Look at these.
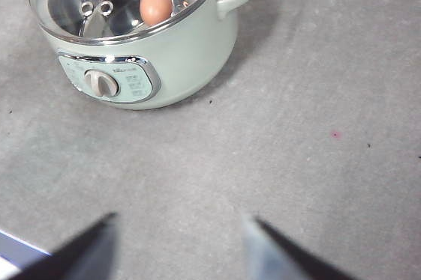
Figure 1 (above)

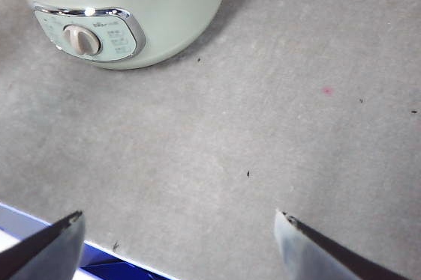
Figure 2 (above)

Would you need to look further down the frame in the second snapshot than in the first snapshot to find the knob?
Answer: no
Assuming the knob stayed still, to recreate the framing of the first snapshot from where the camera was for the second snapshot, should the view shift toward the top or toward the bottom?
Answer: toward the top
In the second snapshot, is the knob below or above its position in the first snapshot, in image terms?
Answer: above
